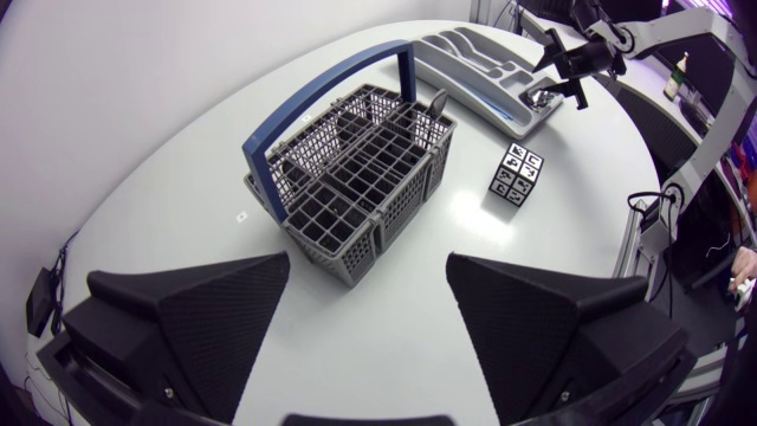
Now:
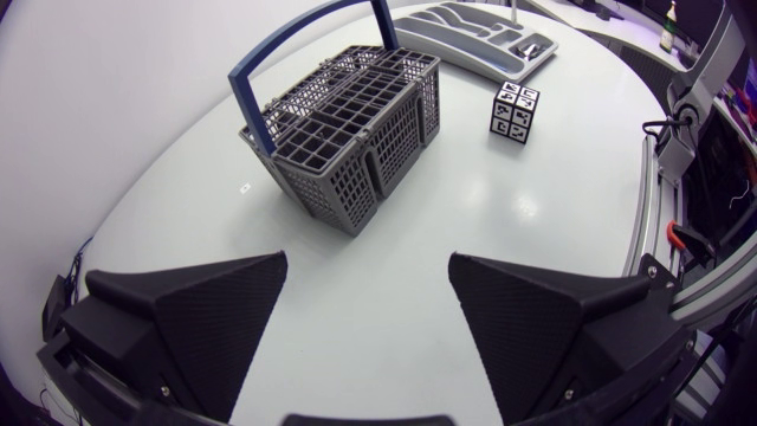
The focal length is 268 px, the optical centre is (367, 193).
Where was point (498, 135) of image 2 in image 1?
[496, 195]
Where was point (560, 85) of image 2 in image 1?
[562, 141]
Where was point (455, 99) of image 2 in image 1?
[459, 147]
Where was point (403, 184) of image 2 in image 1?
[401, 238]
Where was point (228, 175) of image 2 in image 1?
[224, 198]
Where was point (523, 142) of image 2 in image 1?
[518, 205]
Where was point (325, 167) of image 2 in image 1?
[340, 250]
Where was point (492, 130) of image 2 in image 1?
[491, 189]
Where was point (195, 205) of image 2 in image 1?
[189, 224]
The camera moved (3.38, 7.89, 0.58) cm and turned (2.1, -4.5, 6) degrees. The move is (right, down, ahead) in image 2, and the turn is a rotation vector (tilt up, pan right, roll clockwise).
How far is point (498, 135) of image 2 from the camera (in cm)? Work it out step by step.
Same point in image 1: (496, 195)
Lens distortion: too large to triangulate
Depth by eye ≈ 35.8 cm
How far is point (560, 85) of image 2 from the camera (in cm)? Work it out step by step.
Same point in image 1: (562, 141)
Lens distortion: too large to triangulate
Depth by eye ≈ 40.1 cm
